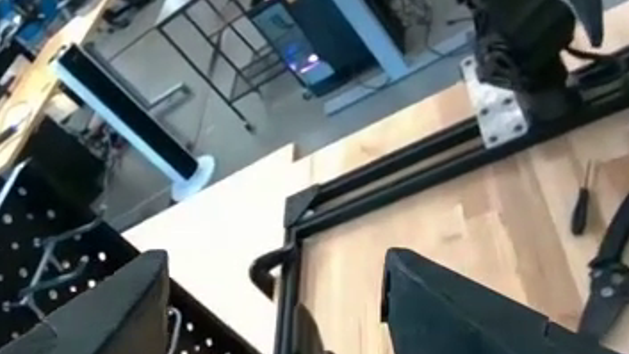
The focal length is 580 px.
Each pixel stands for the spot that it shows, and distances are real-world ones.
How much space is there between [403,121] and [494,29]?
0.263 metres

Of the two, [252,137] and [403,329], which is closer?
[403,329]

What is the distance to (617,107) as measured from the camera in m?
0.663

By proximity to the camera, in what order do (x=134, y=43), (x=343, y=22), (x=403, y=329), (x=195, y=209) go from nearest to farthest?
(x=403, y=329), (x=195, y=209), (x=343, y=22), (x=134, y=43)

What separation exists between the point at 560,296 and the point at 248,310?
0.423 metres

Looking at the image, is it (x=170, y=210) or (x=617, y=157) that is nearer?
(x=617, y=157)

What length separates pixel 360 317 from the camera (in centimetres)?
68.3

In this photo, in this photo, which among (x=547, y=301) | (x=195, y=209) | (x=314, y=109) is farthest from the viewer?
(x=314, y=109)

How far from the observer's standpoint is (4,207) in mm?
340

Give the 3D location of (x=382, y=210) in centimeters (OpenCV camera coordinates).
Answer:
(8.5, 4.4, 77.8)

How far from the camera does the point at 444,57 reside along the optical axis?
92.40 inches

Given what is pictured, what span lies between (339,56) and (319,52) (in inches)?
3.40

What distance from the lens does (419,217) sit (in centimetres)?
73.3

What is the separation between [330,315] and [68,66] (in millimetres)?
2333

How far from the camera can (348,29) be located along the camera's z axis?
2.428 m

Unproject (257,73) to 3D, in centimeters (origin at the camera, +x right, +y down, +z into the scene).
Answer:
(-32.3, -57.2, 318.8)

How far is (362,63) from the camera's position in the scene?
8.353 ft

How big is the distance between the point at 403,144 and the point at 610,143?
26.1 cm

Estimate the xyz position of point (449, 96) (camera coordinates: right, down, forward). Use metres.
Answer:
(0.185, -0.112, 0.842)

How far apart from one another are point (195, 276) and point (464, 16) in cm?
187.7

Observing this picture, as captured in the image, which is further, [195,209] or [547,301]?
[195,209]

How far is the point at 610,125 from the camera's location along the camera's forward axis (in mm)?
661

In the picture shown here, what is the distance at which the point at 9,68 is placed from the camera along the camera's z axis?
4.014m
